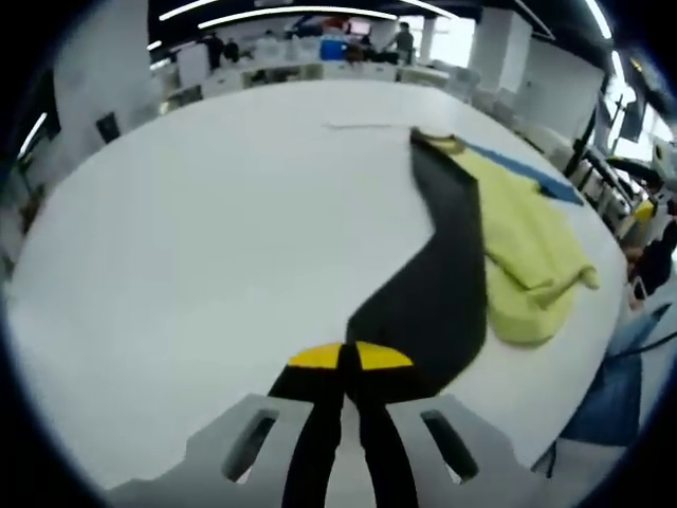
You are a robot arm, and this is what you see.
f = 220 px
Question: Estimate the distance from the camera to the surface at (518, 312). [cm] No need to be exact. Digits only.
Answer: 15

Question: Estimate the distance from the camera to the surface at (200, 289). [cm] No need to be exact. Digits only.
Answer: 17

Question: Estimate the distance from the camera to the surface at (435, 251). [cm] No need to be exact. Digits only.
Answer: 20

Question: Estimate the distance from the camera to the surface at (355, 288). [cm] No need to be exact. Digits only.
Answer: 18

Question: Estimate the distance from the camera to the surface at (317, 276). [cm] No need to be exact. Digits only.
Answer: 19

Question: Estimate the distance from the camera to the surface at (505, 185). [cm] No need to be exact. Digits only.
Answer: 31

